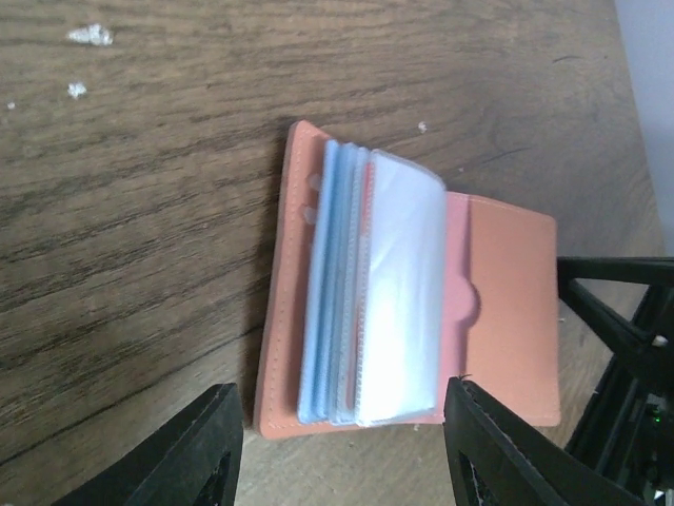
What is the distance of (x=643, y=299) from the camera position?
432 mm

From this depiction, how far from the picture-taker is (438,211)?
168 mm

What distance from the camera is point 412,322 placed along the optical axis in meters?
0.150

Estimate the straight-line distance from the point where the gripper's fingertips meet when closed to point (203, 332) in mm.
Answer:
50

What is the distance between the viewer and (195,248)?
0.122 m

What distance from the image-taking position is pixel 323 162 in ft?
0.479

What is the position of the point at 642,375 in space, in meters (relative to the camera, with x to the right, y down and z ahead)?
(0.146, 0.058, 0.198)

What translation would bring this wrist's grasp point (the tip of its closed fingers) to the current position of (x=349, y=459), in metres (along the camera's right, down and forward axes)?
(0.002, 0.040, 0.057)

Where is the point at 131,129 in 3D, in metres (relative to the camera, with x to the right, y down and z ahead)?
(-0.058, -0.035, 0.113)

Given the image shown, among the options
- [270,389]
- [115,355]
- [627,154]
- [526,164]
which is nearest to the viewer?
[115,355]

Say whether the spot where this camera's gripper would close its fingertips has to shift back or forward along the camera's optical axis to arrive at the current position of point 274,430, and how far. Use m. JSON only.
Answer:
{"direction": "forward", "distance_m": 0.031}

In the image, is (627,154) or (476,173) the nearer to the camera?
(476,173)

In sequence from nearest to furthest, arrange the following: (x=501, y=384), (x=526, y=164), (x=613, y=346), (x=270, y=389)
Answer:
(x=270, y=389), (x=501, y=384), (x=613, y=346), (x=526, y=164)

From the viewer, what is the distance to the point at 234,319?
0.419 ft

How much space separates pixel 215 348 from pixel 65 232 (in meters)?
0.050

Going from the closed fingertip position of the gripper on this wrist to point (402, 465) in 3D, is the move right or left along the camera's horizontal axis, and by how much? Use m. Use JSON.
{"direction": "right", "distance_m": 0.025}

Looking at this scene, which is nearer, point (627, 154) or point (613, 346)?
point (613, 346)

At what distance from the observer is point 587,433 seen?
0.995 feet

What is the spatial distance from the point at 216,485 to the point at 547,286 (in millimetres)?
186

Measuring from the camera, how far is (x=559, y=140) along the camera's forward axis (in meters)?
0.318

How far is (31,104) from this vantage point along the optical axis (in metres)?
0.099

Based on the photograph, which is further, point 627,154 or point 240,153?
point 627,154

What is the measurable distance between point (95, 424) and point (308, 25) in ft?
0.496

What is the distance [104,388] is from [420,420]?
111 millimetres

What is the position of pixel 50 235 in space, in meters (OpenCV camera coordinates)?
(-0.070, -0.005, 0.098)

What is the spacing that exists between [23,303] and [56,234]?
17 millimetres

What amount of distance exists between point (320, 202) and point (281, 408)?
6.8 centimetres
